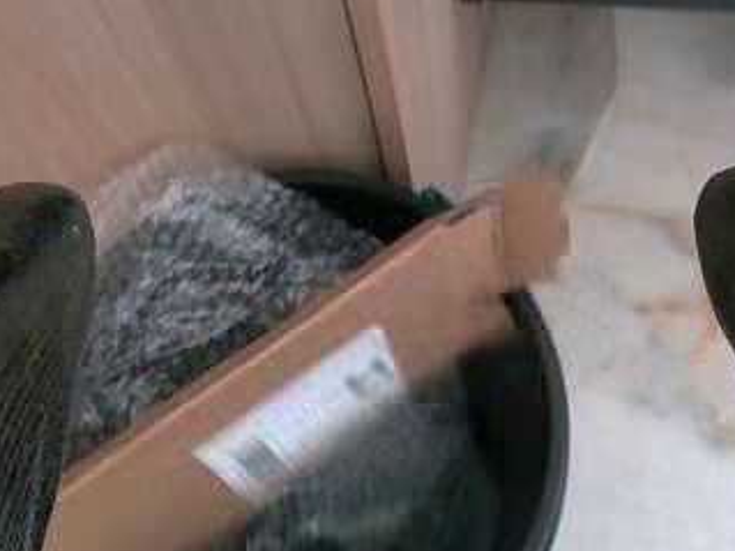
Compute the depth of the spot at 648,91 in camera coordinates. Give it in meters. 0.845 meters
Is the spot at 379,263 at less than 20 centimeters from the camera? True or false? False
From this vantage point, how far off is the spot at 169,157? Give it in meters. 0.564 meters
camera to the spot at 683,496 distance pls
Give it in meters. 0.699 meters
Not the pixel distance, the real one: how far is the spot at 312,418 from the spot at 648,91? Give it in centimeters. 51.7 centimeters
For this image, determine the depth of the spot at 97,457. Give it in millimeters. 441 millimeters
